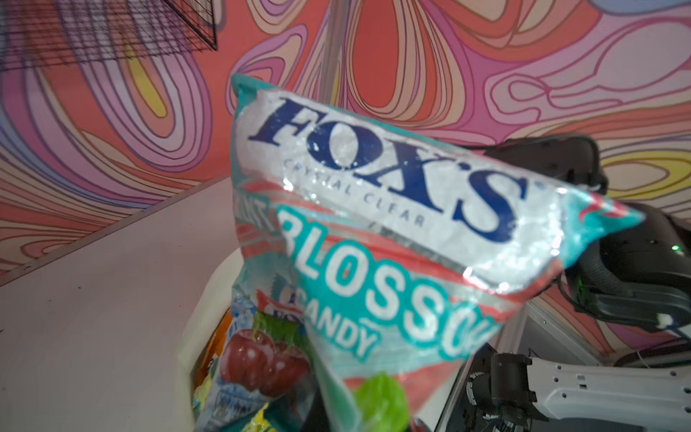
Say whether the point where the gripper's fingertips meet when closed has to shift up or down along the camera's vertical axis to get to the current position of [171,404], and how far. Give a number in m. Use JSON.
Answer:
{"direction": "down", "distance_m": 0.226}

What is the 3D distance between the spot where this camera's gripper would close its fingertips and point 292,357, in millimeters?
21

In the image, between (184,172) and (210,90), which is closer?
(210,90)

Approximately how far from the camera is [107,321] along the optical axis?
0.417 metres

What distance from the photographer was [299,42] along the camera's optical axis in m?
0.631

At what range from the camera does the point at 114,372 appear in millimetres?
380

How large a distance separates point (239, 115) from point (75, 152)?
571mm

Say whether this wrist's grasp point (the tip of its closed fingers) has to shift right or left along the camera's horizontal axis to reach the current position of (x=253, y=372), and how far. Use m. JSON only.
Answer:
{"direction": "left", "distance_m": 0.035}

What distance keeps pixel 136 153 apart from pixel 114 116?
7.7 cm

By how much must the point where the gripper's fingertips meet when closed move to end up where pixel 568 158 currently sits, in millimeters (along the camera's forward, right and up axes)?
(66, 148, 84)

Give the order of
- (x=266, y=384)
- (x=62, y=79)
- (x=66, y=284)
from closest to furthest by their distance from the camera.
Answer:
1. (x=266, y=384)
2. (x=62, y=79)
3. (x=66, y=284)

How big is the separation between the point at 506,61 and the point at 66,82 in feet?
2.441

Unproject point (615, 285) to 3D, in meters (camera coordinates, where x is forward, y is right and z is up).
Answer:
(0.169, 0.188, -0.048)

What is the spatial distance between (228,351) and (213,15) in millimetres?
585

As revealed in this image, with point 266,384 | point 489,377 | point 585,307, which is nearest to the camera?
point 489,377

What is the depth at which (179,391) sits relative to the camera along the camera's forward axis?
0.308 metres

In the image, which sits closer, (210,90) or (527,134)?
(527,134)

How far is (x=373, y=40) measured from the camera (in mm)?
617

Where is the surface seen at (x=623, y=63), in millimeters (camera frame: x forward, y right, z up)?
(369, 423, 214)

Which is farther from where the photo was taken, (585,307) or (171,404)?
(171,404)

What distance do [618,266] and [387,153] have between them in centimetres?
21.8

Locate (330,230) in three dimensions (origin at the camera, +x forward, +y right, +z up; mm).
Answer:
(61, -4, -4)

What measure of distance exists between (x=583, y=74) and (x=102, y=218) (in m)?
0.952

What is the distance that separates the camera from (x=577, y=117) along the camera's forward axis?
431 millimetres

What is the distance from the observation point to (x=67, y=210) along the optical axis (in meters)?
0.461

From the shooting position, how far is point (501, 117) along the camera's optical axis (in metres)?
0.507

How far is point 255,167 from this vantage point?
67mm
